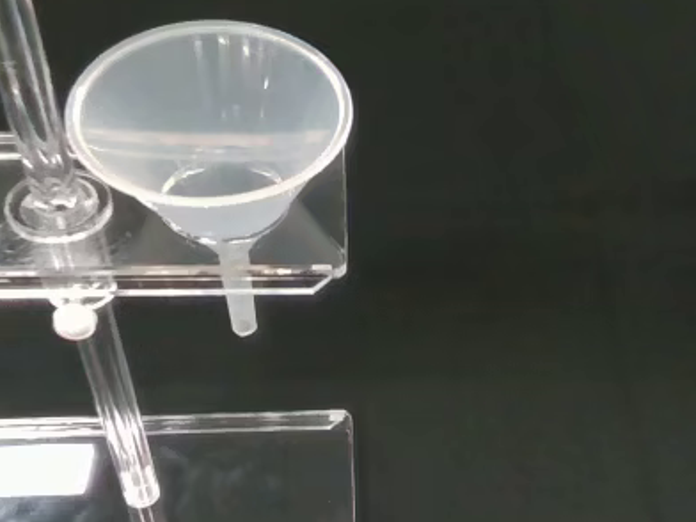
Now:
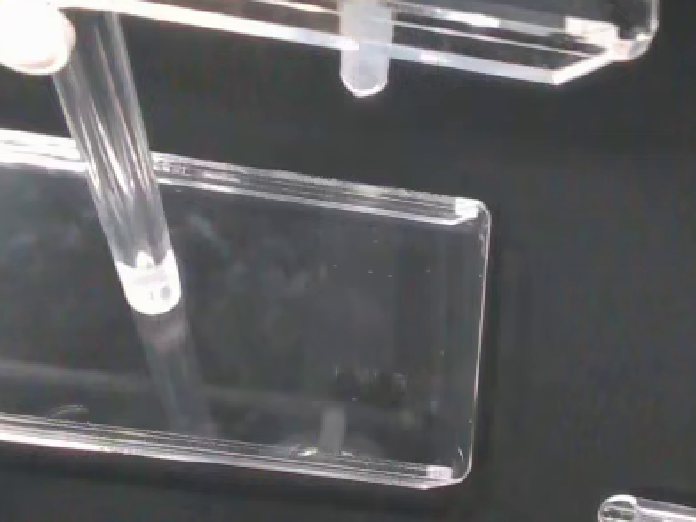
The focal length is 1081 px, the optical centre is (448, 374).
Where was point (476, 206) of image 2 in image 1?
[343, 413]
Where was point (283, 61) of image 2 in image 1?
[209, 351]
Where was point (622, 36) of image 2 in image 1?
[334, 268]
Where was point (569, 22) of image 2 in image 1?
[312, 266]
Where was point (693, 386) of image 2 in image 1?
[496, 497]
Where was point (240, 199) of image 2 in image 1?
[192, 435]
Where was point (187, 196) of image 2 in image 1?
[158, 438]
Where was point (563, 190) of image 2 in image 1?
[398, 396]
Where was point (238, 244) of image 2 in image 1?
[192, 460]
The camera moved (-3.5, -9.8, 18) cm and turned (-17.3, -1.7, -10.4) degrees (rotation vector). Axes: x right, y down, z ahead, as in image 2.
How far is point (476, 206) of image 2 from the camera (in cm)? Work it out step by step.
Match in image 1: (343, 413)
Lens distortion: small
Without the rotation = (343, 413) rotated by (17.3, 1.7, 10.4) degrees = (397, 64)
Parallax in y = 64 − 206 = -142 px
Pixels from centre = 64 − 374 = -310 px
Depth = (focal length × move down − pixels from centre × move ahead) / parallax = (1081 × (-9.8) − (-310) × 18) / (-142) = (-10593.8 − (-5580)) / (-142) = -5013.8 / (-142) = 35.3 cm
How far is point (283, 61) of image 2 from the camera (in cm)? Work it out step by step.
Match in image 1: (209, 351)
Lens distortion: small
Without the rotation = (209, 351) rotated by (17.3, 1.7, 10.4) degrees = (268, -29)
Parallax in y = -29 − 61 = -90 px
Pixels from centre = -29 − 374 = -403 px
Depth = (focal length × move down − pixels from centre × move ahead) / parallax = (1081 × (-9.8) − (-403) × 18) / (-90) = (-10593.8 − (-7254)) / (-90) = -3339.8 / (-90) = 37.1 cm
